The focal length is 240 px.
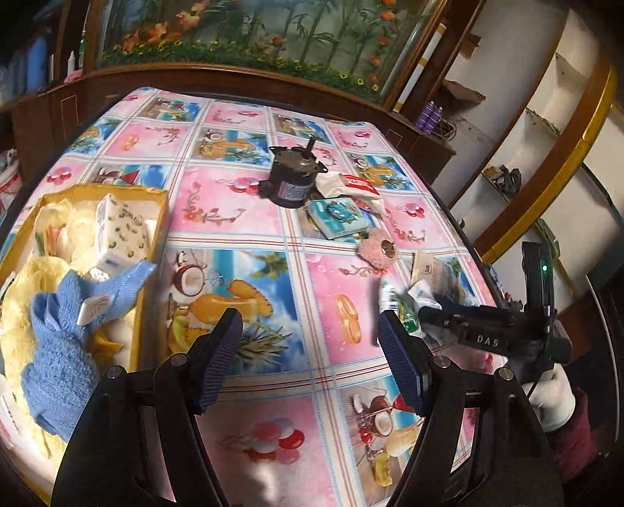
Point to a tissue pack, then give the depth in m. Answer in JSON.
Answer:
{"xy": [337, 213], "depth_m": 0.298}

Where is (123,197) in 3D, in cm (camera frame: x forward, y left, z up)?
(17.9, 18.2, 5.7)

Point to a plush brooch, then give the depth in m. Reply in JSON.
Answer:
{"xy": [376, 248], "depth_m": 0.272}

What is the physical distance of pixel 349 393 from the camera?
0.178 m

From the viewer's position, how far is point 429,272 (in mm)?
293

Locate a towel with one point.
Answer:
(59, 351)

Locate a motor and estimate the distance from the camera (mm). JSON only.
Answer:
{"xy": [291, 178], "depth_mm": 261}

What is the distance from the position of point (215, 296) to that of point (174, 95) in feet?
1.748

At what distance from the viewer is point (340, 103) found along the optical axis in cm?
112.9

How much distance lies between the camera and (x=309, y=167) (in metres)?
0.268

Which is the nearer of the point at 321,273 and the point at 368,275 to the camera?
the point at 321,273

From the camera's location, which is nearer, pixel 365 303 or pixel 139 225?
pixel 139 225

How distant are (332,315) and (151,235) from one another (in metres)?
0.195

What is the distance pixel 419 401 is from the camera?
59 millimetres

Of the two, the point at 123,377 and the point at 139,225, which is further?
the point at 139,225

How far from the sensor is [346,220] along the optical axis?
0.943 ft

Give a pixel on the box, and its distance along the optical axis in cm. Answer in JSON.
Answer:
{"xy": [154, 250], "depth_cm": 15.5}

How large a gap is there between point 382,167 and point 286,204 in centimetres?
28.7

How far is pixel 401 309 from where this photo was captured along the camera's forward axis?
0.249 meters

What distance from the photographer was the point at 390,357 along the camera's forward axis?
0.089 meters

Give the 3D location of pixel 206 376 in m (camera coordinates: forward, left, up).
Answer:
(0.067, 0.034, -0.041)

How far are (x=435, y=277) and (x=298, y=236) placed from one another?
0.628ft

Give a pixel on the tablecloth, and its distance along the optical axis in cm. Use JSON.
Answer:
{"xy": [242, 203], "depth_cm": 27.4}
